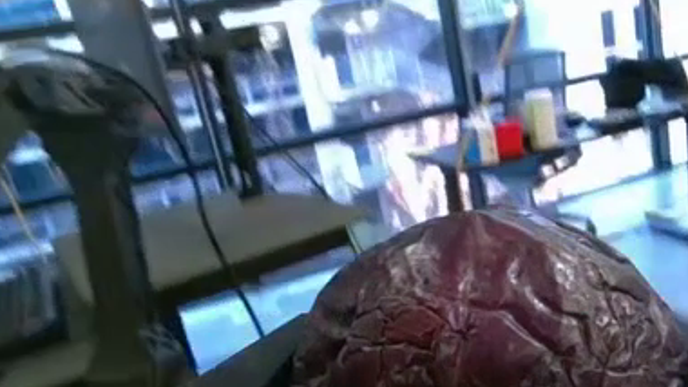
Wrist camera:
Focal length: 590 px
Range to the spot at <194, 55>?
4 feet.
Looking at this photo, is the plum at <486, 378> farther from the camera than the spot at <335, 140>? Write 1 for yes and 0 for no.
0
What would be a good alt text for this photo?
A tilted, blurry view of a bright room, with a wrinkled purple rounded object looming in the foreground.
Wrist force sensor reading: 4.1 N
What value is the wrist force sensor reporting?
The wrist force sensor is reporting 4.1 N.
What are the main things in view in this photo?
In view are a wrinkled dark purple, rounded object, desks, a small red container beside pale ones, a dark cable and large windows.
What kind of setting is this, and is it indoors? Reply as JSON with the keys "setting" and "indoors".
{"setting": "office or workshop-like room with desks and large windows", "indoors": true}
